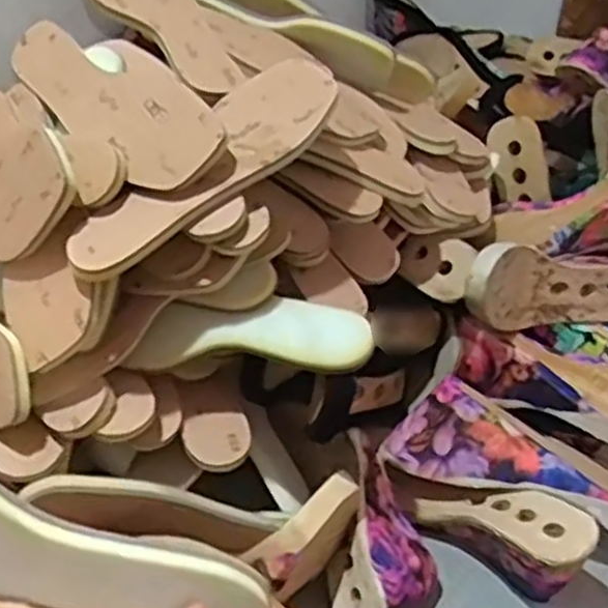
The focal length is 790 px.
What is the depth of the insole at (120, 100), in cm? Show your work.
Edges: (32, 27), (204, 172)
Real size ≈ 17.2 cm
Size in pixels = √((204 - 32)² + (172 - 27)²) = 225 px
Distance from the camera = focal length × real size / size in pixels = 790 × 17.2 / 225 = 60.4 cm
